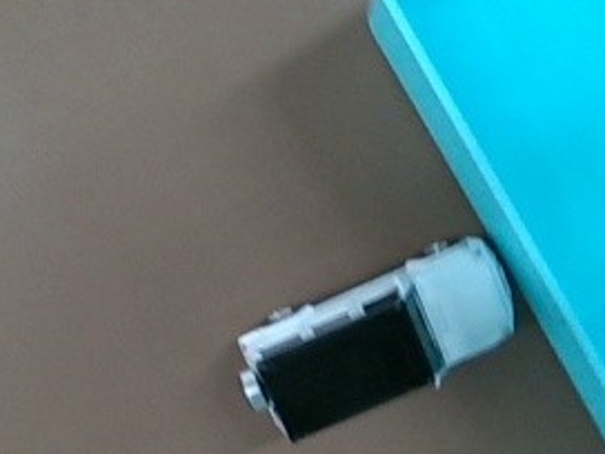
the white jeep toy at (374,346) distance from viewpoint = 37.6 centimetres
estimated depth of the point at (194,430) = 42.4 centimetres
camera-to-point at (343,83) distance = 41.2 centimetres
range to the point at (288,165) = 41.4 centimetres
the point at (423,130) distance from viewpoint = 41.8 centimetres
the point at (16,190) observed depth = 40.4 centimetres
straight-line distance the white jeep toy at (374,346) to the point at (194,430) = 11.0 centimetres
